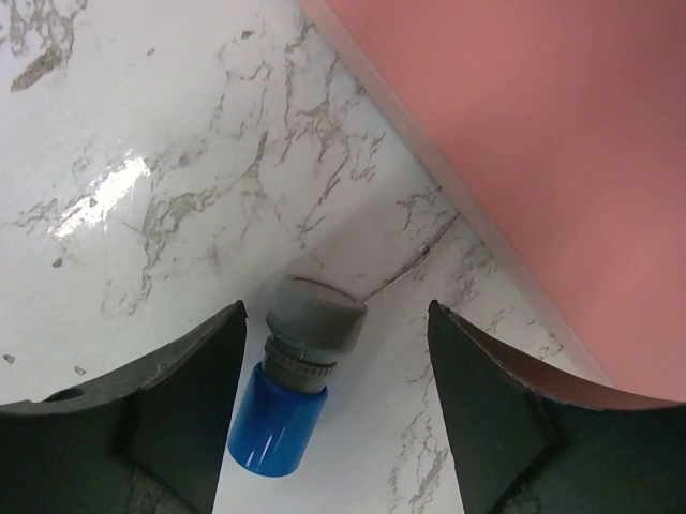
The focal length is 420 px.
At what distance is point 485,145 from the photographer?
0.135m

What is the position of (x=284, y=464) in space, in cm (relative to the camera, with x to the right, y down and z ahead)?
(-1.9, 6.9, 14.0)

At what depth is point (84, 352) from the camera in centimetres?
14.8

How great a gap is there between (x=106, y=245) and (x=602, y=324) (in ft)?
0.588

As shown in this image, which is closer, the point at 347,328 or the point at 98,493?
the point at 98,493

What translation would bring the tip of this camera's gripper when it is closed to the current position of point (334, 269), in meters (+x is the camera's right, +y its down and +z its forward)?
(0.000, -0.016, 0.012)

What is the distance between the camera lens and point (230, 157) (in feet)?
0.492

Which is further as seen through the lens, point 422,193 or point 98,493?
point 422,193

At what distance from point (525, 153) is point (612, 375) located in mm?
89

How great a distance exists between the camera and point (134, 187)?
14.6 cm

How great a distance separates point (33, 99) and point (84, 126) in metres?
0.017

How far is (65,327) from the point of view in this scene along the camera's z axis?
146 mm

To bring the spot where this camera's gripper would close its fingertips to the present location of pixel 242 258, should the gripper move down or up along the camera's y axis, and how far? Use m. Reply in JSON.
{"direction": "up", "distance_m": 0.020}

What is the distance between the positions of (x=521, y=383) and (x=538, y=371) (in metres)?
0.010

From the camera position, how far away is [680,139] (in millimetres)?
147

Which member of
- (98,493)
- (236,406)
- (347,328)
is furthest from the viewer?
(236,406)

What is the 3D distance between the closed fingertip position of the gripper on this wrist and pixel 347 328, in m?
0.016

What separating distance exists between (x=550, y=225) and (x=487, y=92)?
49mm

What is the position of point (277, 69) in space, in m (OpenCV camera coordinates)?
(-0.023, -0.068, 0.150)

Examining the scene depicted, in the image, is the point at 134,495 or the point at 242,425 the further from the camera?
the point at 242,425

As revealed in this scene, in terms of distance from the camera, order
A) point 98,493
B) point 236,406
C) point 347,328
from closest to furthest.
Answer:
point 98,493 < point 347,328 < point 236,406

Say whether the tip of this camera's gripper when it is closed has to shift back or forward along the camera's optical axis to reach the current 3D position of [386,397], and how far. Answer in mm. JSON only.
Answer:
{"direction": "forward", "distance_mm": 21}

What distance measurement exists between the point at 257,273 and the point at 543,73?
0.119 meters

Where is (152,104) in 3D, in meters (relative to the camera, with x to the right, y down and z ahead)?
(-0.065, -0.053, 0.144)

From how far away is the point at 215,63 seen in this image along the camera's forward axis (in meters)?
0.146

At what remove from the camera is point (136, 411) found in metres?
0.070

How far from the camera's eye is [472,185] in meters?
0.136
